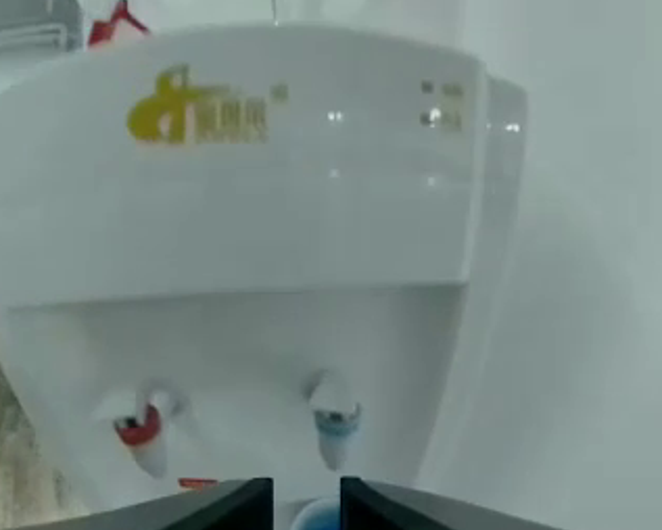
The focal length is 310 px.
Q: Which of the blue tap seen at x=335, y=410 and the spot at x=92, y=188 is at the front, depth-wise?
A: the spot at x=92, y=188
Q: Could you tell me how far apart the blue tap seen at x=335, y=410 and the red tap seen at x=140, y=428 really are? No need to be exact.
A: approximately 127 mm
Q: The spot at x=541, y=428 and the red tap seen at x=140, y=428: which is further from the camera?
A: the spot at x=541, y=428
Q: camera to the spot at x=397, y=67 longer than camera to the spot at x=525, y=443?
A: no
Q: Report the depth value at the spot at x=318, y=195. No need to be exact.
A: approximately 134 mm
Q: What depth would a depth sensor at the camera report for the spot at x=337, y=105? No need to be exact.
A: approximately 125 mm
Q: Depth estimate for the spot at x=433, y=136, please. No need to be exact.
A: approximately 135 mm
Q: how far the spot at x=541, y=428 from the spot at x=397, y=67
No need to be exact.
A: approximately 325 mm
